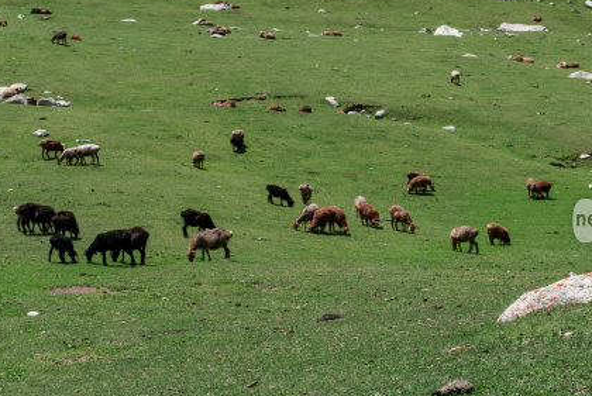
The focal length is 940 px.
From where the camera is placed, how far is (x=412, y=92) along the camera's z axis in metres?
67.0

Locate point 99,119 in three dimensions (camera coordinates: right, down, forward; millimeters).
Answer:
(-11843, -4749, 57373)

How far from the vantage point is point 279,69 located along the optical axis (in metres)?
70.7

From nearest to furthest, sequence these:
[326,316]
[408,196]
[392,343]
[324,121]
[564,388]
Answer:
[564,388], [392,343], [326,316], [408,196], [324,121]

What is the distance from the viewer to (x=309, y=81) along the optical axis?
2683 inches

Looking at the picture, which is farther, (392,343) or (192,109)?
(192,109)

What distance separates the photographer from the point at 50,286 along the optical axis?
1308 inches

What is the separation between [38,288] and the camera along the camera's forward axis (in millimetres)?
33002

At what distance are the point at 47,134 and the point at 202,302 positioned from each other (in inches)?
977

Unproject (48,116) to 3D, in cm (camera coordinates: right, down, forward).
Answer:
(-1474, -486, 5683)

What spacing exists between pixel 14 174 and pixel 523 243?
24764 mm

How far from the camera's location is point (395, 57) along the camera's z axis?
76721mm

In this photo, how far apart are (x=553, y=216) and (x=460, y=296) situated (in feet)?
60.6

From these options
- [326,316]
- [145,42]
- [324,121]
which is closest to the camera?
[326,316]

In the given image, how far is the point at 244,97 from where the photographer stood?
64480mm

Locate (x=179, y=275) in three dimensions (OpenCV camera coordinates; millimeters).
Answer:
(-4327, 2891, 35228)

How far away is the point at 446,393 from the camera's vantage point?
18.5m

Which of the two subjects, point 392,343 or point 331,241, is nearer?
point 392,343

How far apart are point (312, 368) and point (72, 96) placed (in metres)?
44.5

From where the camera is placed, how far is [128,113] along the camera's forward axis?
59.3 m

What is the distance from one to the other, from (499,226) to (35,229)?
68.2ft

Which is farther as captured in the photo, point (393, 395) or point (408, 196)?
point (408, 196)

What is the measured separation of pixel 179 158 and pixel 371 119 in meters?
15.1
